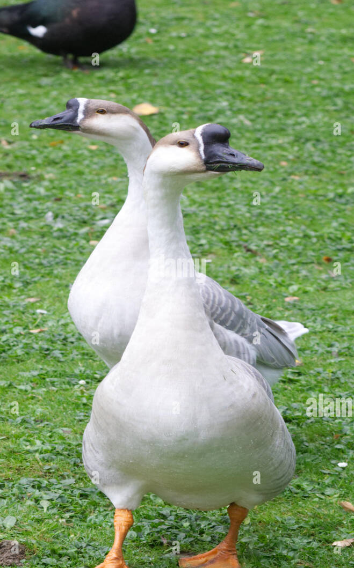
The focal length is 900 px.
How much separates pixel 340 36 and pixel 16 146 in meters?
6.16

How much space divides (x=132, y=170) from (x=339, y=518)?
217 cm

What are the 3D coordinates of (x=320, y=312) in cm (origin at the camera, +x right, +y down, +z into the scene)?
(112, 22, 705)

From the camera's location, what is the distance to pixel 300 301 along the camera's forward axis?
719cm

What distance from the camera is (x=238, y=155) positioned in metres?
3.38

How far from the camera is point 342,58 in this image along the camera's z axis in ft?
42.5

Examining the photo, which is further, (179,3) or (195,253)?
(179,3)

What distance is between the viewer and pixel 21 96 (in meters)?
10.9

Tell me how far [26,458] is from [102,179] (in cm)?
474

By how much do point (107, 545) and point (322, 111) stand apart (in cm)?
807

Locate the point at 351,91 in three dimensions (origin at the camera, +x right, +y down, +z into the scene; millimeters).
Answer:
(2274, -2513, 11827)

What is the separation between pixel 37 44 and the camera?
11431 millimetres

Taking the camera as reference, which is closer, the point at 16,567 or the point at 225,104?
the point at 16,567

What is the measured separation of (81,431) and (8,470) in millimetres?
585

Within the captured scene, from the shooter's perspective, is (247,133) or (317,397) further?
(247,133)

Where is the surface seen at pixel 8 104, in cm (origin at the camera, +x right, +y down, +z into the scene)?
(-199, -211, 1066)

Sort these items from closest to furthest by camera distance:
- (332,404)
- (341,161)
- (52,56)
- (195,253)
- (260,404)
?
(260,404), (332,404), (195,253), (341,161), (52,56)

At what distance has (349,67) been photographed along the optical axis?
12.7 metres

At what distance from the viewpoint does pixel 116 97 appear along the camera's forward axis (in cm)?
1084

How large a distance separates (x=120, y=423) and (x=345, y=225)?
5.48m

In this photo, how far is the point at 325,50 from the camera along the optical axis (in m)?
13.2

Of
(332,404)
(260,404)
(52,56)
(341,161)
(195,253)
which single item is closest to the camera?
(260,404)

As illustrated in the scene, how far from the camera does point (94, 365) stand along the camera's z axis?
19.9 feet
